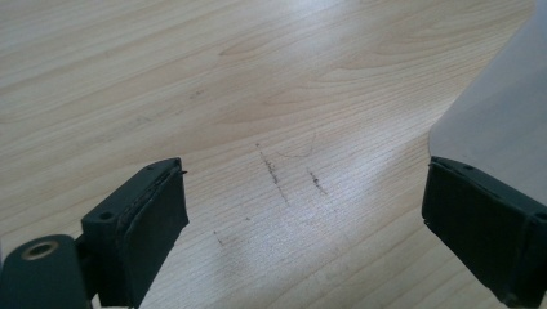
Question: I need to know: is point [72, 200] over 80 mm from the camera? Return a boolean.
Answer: true

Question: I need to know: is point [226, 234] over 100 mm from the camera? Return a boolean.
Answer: true

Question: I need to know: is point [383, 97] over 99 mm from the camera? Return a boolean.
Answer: true

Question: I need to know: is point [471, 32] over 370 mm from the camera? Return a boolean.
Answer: false

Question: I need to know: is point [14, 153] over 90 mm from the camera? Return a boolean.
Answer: true

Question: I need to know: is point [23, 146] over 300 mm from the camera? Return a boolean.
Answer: false

